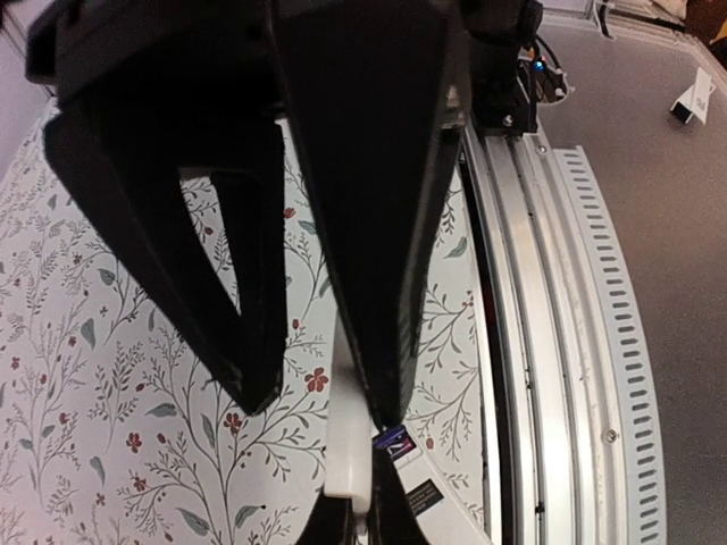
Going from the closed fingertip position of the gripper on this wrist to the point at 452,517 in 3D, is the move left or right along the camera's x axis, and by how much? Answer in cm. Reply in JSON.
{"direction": "right", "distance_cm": 6.1}

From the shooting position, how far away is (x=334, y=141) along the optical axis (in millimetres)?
46

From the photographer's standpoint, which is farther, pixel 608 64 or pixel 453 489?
pixel 608 64

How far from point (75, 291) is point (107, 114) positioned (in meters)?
0.385

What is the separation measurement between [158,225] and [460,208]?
0.988 feet

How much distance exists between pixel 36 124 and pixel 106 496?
64.6cm

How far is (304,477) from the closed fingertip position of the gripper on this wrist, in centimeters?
18.7

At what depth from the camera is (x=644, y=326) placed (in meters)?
0.267

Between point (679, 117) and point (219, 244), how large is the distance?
0.583 metres

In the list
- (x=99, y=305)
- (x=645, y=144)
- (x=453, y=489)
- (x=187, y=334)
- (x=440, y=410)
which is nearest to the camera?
(x=187, y=334)

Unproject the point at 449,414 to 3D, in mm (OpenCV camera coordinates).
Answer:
(64, 106, 260)

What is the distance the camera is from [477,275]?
0.308 metres

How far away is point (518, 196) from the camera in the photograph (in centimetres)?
33.5

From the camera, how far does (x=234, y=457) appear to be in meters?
0.257

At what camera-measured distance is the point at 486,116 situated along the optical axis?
370 mm

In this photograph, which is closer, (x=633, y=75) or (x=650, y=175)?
(x=650, y=175)

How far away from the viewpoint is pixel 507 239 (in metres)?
0.321

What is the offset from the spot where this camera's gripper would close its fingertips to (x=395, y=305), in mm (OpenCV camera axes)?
(5, -46, -36)

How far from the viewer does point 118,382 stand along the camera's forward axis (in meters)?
0.288

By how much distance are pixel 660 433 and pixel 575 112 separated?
34.9 cm

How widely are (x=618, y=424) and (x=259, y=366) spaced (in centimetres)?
28.5

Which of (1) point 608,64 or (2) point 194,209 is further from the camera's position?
(1) point 608,64

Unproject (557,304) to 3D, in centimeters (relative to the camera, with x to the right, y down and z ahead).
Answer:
(15.9, 3.0, 28.6)

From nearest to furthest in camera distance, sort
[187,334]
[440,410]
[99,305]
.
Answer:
[187,334] < [440,410] < [99,305]

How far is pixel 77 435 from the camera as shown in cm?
26.6

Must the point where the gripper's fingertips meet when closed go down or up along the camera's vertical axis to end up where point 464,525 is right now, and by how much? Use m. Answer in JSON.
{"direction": "down", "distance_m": 0.122}

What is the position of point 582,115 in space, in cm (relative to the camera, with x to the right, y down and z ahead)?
(25.8, -17.7, 37.8)
